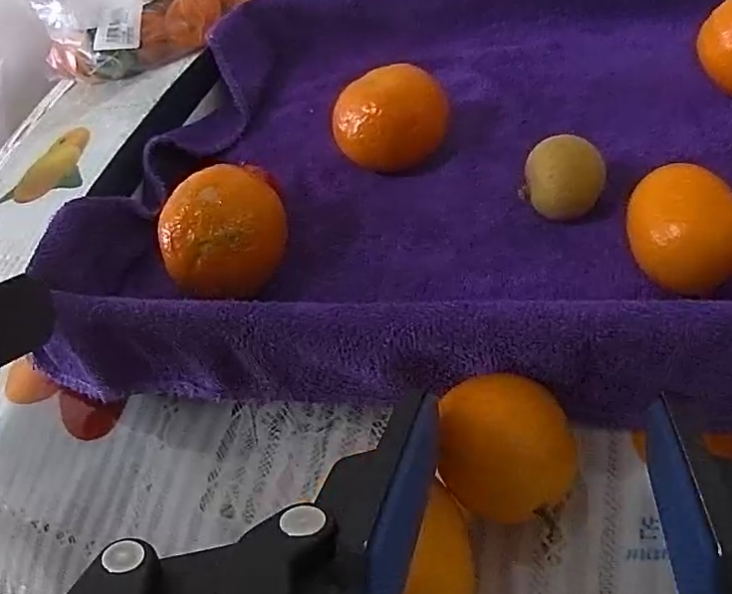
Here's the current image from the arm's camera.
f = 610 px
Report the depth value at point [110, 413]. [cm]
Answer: About 19.9 centimeters.
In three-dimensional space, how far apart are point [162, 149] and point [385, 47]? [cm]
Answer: About 11.9 centimeters.
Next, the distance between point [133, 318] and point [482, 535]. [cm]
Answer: About 10.9 centimeters.
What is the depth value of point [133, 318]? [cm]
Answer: About 16.7 centimeters.
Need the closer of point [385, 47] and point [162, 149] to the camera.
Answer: Point [162, 149].
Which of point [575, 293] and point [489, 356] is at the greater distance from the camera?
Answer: Point [575, 293].
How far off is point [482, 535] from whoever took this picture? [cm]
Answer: About 13.4 centimeters.
